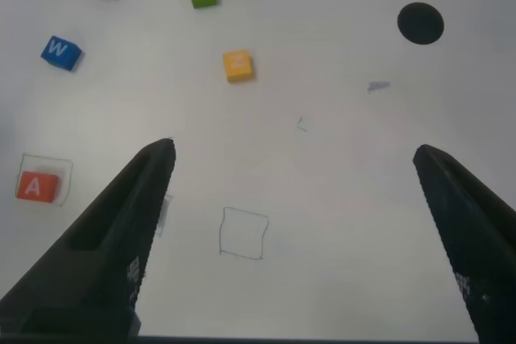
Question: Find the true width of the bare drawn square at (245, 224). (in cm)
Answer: Around 4.8 centimeters, I'd say.

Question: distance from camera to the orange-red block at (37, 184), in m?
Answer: I'd estimate 0.340 meters.

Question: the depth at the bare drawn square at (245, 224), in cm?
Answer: 35.4 centimeters, roughly.

